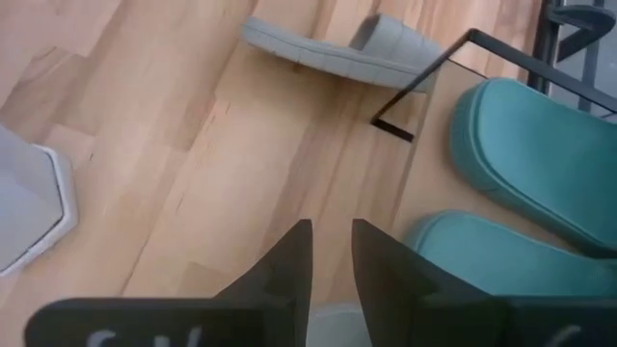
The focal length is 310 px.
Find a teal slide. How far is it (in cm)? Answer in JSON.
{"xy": [534, 148], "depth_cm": 21.1}
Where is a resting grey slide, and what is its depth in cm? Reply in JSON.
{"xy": [388, 53], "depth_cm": 30.3}
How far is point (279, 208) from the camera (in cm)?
34.6
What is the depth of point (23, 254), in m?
0.27
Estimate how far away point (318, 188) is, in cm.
35.9
